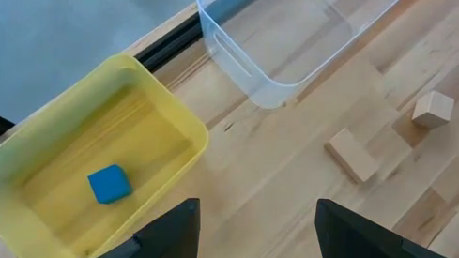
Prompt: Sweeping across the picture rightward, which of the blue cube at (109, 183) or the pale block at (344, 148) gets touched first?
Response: the blue cube

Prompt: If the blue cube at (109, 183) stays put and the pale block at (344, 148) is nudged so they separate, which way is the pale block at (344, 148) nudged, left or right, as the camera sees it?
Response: right

